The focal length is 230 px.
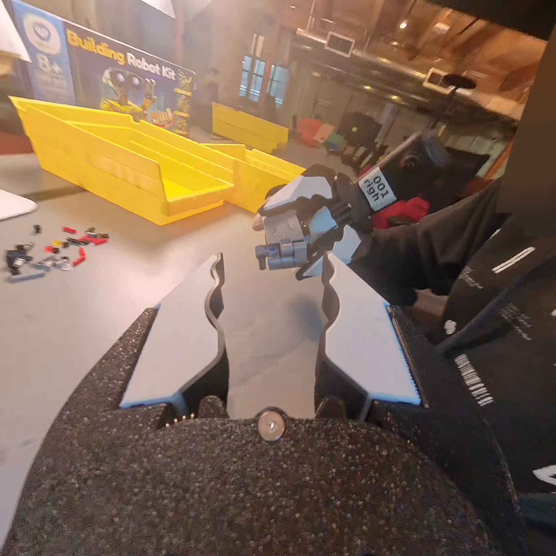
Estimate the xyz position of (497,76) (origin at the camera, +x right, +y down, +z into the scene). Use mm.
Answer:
(3897, -3578, 4139)

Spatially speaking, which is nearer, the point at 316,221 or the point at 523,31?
the point at 316,221

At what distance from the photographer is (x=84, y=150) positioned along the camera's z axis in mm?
356

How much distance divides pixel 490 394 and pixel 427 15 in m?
5.679

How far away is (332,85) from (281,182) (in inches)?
212.79

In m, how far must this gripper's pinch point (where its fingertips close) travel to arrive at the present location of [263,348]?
0.135

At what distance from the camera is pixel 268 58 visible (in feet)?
13.817

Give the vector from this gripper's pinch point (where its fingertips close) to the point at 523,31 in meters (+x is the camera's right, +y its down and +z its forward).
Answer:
(2.726, -2.727, 2.438)

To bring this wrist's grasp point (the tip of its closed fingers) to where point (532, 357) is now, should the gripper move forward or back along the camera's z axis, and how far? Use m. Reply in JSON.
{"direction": "forward", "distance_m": 0.019}

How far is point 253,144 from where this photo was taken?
955mm

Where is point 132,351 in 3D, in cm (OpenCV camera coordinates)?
(-4.6, 2.3, 7.3)

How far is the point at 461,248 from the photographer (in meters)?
0.315

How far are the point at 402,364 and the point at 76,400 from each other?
0.090 m

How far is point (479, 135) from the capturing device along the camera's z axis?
164.29 inches

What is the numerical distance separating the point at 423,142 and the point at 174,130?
0.646 metres

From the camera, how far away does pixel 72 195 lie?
1.267 feet

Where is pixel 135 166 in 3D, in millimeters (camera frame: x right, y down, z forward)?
(-205, -160, 336)

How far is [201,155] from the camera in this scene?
0.509 meters

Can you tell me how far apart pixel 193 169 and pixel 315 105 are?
509.6 cm

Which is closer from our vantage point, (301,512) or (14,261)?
(301,512)

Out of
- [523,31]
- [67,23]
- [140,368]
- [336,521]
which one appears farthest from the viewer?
[523,31]

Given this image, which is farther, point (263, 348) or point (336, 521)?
point (263, 348)

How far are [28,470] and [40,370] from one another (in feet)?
0.250

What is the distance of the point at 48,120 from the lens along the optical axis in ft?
1.150

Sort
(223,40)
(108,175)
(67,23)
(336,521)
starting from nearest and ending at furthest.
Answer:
(336,521), (108,175), (67,23), (223,40)

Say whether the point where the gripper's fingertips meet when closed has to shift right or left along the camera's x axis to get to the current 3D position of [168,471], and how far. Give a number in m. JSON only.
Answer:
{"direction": "left", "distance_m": 0.021}

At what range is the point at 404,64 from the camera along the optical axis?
4.226 metres
